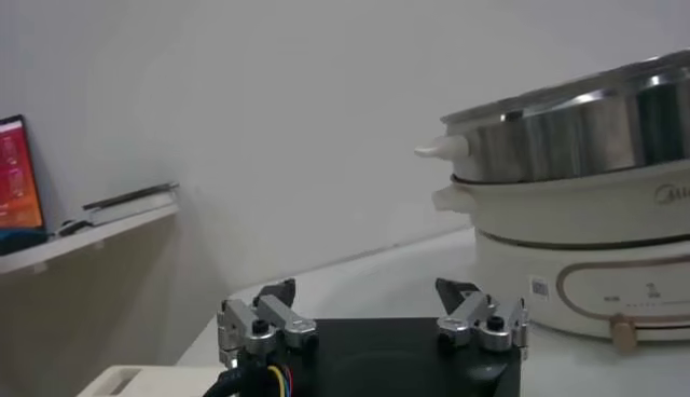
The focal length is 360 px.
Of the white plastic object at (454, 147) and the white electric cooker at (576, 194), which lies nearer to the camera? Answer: I'd say the white electric cooker.
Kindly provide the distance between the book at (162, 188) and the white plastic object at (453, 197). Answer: I'd say 21.0 inches.
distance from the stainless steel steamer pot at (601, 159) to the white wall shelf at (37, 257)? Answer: Approximately 21.7 inches.
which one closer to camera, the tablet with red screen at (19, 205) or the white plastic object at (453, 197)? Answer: The white plastic object is closer to the camera.
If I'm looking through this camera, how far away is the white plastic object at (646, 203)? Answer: About 9.7 inches.
